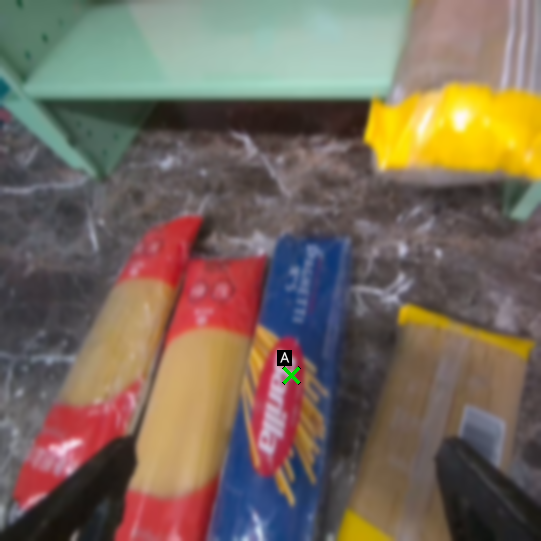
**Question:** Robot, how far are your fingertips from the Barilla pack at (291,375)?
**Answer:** ~119 millimetres

